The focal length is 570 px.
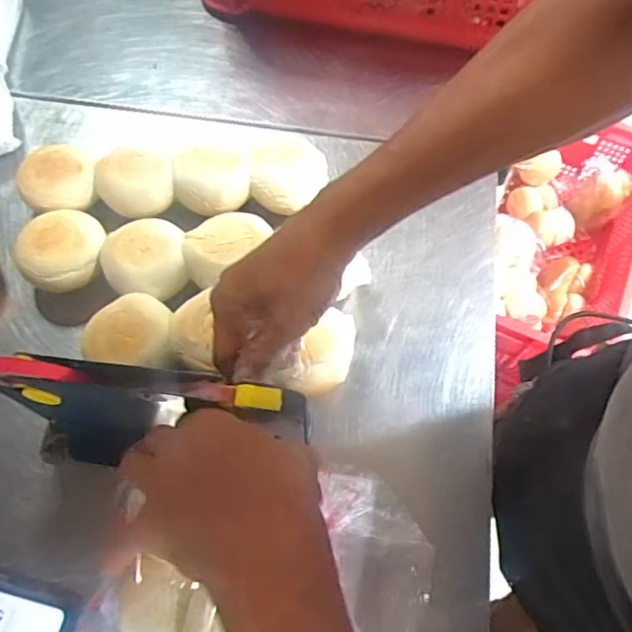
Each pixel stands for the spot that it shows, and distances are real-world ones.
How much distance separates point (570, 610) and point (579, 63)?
0.375 metres

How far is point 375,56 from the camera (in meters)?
0.666

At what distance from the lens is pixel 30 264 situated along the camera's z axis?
1.597 ft

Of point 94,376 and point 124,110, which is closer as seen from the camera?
point 94,376

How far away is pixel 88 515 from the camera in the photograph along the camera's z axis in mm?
452

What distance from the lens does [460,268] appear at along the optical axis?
1.802 feet

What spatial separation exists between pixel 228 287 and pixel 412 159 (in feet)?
0.433

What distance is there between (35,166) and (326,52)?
352mm

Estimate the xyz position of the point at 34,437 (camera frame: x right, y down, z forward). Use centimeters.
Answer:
(-23.1, 10.0, 46.5)

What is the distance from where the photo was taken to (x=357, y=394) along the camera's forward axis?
1.634ft

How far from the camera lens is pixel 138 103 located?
24.20 inches

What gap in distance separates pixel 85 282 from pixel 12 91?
26.3 cm

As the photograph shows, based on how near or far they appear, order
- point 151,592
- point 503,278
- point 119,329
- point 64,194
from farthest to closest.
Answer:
point 503,278 → point 64,194 → point 119,329 → point 151,592

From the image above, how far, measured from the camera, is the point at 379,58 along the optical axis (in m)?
0.665

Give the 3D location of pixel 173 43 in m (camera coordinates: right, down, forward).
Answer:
(-0.165, -0.314, 0.658)

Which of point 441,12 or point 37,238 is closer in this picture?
point 37,238

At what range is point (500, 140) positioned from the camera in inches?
12.65

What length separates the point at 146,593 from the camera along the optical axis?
1.081ft

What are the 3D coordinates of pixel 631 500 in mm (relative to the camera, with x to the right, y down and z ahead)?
(167, 98, 301)

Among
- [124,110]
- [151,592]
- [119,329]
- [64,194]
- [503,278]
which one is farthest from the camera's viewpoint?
[503,278]

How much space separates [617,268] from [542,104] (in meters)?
0.863

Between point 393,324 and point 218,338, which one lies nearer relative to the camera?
point 218,338

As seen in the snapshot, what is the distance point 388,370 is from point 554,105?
26.5cm
